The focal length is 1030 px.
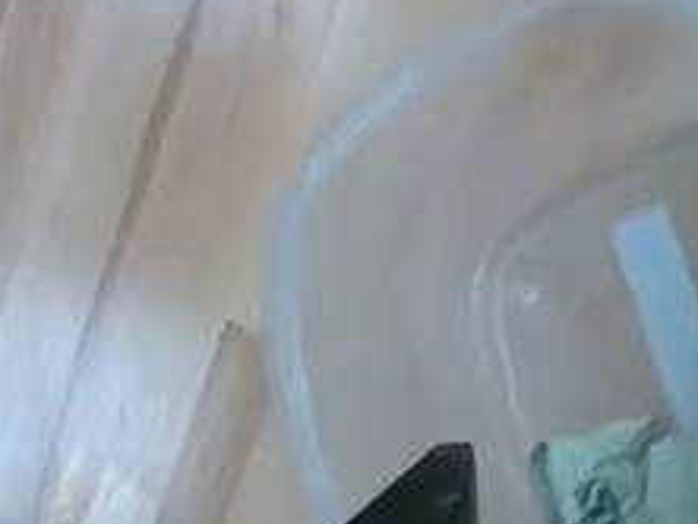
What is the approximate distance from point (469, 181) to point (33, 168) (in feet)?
0.491

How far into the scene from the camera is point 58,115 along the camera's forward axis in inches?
11.93

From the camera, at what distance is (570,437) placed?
0.188m

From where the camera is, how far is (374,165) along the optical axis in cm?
22.7

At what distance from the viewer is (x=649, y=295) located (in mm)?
181

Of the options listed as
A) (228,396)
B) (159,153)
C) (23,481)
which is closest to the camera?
(228,396)

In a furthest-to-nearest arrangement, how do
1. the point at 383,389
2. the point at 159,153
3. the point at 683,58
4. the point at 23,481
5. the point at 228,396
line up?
1. the point at 23,481
2. the point at 159,153
3. the point at 228,396
4. the point at 383,389
5. the point at 683,58

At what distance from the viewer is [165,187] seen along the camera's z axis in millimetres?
271

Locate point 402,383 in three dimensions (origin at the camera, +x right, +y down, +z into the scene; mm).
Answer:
(12, 26, 215)

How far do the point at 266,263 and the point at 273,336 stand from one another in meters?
0.017

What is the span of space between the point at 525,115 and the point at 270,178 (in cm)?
7.0

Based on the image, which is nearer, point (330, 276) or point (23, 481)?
point (330, 276)

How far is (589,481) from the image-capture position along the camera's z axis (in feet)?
0.555

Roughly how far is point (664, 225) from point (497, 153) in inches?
1.59

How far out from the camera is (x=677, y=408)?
174mm

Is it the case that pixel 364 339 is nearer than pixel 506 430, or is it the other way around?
pixel 506 430

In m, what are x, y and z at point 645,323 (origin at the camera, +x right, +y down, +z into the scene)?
(0.054, 0.011, 0.181)

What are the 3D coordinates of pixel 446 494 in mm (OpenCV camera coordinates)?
(9, 21, 91)

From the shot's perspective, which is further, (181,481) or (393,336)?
(181,481)

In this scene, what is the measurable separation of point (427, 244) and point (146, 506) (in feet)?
0.341

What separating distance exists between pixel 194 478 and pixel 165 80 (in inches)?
4.00

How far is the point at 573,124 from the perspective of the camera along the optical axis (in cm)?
19.6

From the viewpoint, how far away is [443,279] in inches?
8.32
